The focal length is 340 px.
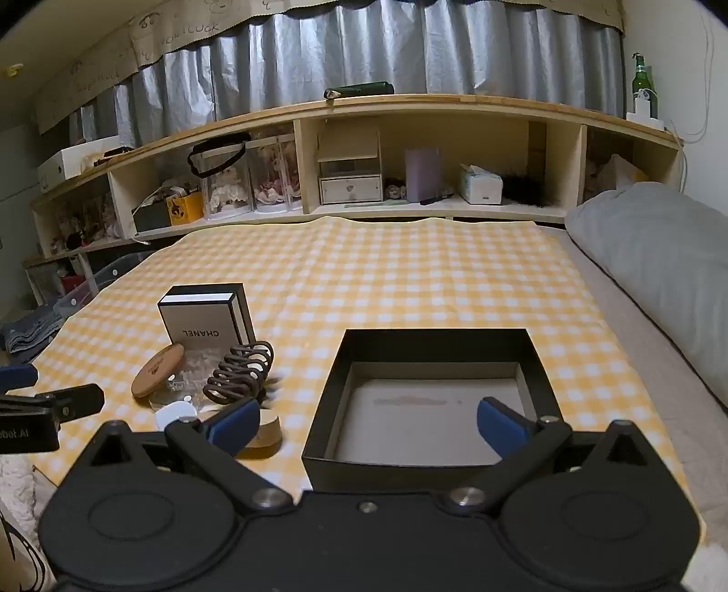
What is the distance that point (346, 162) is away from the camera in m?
0.859

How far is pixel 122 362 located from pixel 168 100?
3.489ft

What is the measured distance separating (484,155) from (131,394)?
40.26 inches

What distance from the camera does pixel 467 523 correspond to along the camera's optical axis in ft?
0.158

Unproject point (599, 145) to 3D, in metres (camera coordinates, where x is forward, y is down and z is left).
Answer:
(0.782, -0.532, -0.716)

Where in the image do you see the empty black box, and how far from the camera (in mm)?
(531, 372), 304 mm

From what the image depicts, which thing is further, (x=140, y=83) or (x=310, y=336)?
(x=140, y=83)

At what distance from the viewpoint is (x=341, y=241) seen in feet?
2.289

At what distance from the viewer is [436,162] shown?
2.664ft

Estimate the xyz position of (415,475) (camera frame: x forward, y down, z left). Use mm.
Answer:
(208, 106, -29)

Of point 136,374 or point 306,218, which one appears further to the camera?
point 306,218

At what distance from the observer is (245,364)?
358 millimetres

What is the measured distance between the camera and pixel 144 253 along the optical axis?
3.030 feet

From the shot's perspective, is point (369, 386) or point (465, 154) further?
point (465, 154)

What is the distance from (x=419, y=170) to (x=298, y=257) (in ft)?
1.271

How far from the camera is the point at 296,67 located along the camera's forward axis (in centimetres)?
84.9

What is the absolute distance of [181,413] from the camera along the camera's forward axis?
309mm

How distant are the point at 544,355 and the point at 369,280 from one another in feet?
1.010
